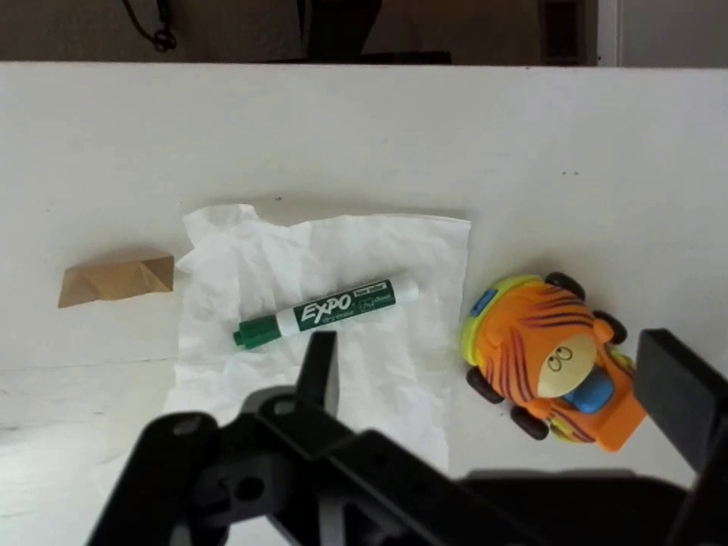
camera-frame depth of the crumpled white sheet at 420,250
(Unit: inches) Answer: 14.4 inches
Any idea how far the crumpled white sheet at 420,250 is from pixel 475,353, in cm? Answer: 7.6 centimetres
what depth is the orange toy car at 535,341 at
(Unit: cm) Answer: 32.7 centimetres
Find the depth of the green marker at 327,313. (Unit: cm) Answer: 34.8 centimetres
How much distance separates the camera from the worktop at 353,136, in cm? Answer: 35.8 centimetres
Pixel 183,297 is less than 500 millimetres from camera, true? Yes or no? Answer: yes
